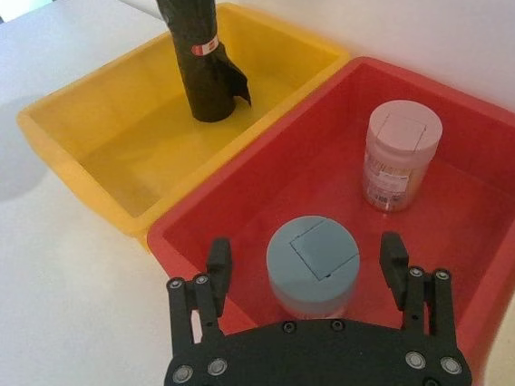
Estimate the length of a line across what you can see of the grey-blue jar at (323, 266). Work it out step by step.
Real size ≈ 4.7 cm
Edge pixels: (267, 266), (359, 266)
Size in pixels = 359 − 267 = 92 px
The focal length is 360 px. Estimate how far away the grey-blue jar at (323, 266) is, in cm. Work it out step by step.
Depth = focal length × real size / size in pixels = 360 × 4.7 / 92 = 18.4 cm
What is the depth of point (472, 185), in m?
0.305
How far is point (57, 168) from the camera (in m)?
0.258
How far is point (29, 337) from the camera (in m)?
0.256
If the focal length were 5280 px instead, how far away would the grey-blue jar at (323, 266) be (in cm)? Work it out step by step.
Depth = focal length × real size / size in pixels = 5280 × 4.7 / 92 = 269.7 cm
